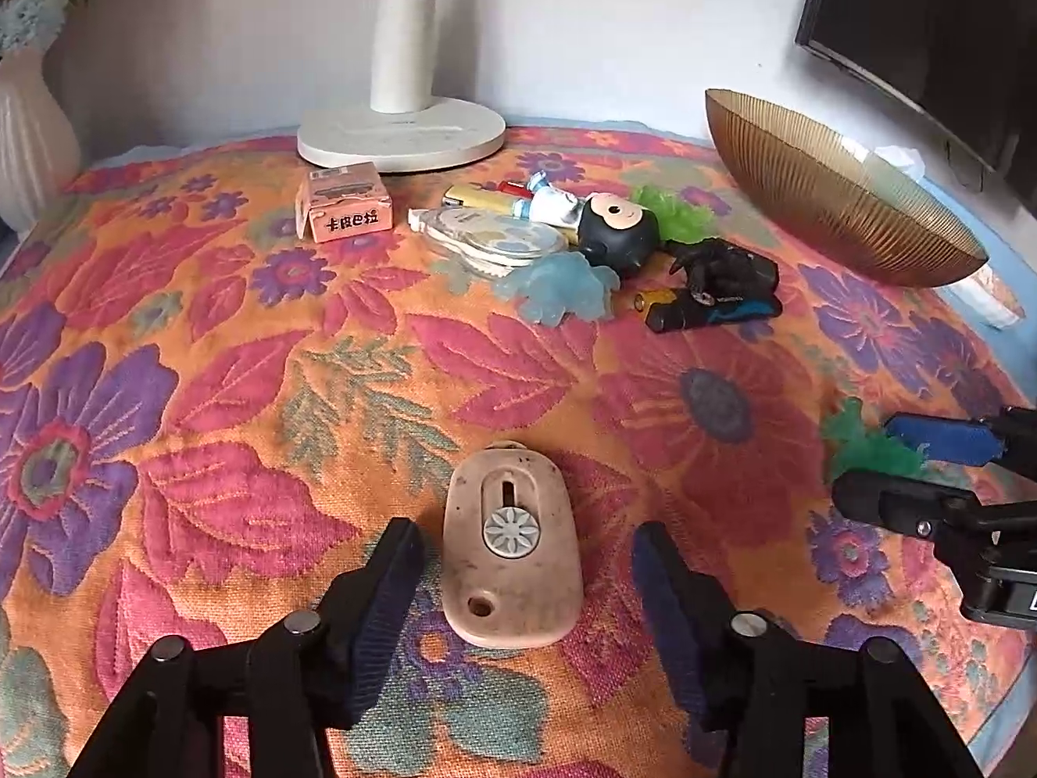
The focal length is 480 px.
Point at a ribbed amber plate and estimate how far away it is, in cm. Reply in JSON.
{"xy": [856, 210], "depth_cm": 21.3}
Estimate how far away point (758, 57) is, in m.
0.396
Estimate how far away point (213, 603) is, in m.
0.099
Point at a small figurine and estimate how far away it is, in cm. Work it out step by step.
Position in the image: (616, 231)
Endpoints: (579, 220), (654, 251)
Size in the image = √((654 − 579)² + (251 − 220)²) = 81 px
Actual size ≈ 3.6 cm
Distance from the camera = focal length × actual size ÷ size in the image = 480 × 3.6 ÷ 81 = 21.3 cm
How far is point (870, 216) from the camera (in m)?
0.209
